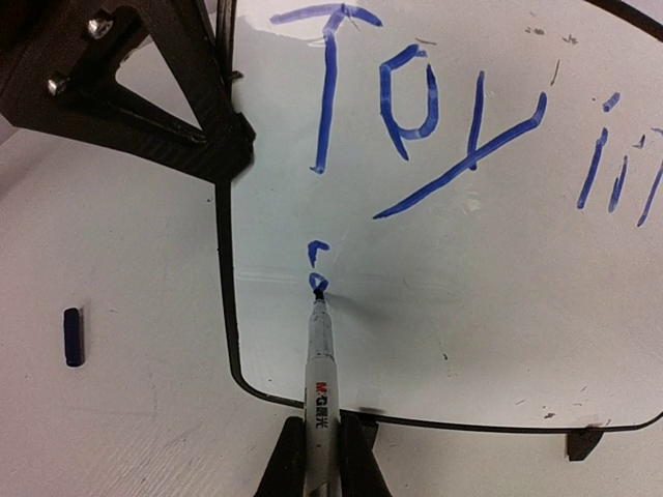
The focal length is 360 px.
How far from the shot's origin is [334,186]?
120 mm

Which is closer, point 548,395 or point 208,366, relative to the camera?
point 548,395

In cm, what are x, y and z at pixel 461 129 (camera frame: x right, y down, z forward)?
(4.3, -3.8, 10.2)

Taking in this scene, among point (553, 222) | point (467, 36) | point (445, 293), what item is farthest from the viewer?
point (445, 293)

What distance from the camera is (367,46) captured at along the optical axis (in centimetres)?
9.3

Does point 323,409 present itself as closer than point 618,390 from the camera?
Yes

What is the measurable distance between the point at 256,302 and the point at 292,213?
4.8 centimetres

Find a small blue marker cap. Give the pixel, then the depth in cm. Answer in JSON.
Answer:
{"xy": [73, 337], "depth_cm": 21.2}

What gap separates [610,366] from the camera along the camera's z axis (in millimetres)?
148

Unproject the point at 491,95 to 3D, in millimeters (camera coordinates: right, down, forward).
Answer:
(51, -48, 95)

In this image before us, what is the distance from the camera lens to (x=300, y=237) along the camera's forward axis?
0.437 ft

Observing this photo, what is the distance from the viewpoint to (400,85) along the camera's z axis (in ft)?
0.323

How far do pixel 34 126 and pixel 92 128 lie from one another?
2.0cm

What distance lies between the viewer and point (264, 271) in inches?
5.68

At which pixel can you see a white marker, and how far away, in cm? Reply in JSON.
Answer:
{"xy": [321, 373], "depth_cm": 10.3}

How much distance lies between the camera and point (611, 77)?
81 mm

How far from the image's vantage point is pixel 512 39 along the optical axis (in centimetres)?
8.4

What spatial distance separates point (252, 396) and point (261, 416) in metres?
0.015

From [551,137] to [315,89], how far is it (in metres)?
0.079
